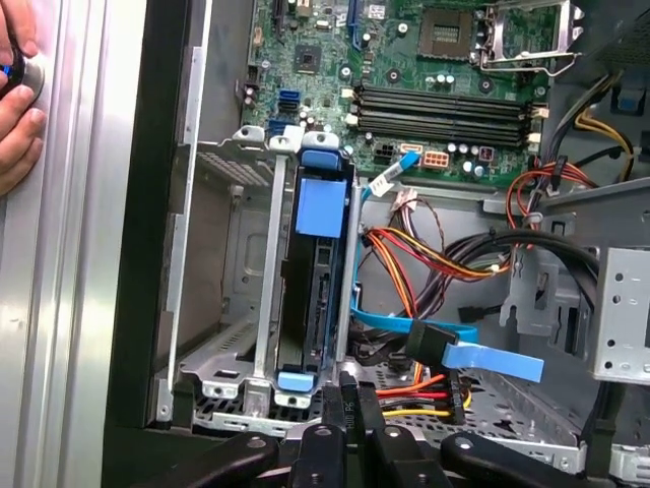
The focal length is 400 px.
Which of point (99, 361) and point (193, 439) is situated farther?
point (99, 361)

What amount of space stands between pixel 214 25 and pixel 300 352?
215mm

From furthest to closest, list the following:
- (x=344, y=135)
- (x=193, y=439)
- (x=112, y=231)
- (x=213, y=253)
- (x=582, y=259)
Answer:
1. (x=112, y=231)
2. (x=344, y=135)
3. (x=213, y=253)
4. (x=582, y=259)
5. (x=193, y=439)

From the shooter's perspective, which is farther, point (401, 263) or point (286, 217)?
point (401, 263)

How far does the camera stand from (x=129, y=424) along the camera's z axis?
179 millimetres

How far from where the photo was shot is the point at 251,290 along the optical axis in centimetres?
34.9

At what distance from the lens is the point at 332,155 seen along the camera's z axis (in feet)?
0.604

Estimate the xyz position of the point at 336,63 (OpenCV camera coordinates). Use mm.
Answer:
(10, -153, 330)

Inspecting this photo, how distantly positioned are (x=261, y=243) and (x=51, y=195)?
197 mm

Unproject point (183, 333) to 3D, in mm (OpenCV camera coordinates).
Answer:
(-86, 51, 244)

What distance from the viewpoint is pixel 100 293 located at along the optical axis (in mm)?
359

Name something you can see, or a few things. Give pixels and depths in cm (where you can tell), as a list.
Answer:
- blue flat cable (477,356)
- disk (320,276): 19.6 cm
- metal drive cage (218,306): 32.7 cm

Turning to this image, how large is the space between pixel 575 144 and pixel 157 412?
0.362m

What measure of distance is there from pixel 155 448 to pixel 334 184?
0.145 m

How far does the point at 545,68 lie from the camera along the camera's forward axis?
0.314 metres

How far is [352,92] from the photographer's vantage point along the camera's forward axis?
0.311m

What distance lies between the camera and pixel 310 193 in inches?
7.52

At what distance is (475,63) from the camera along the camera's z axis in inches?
12.80
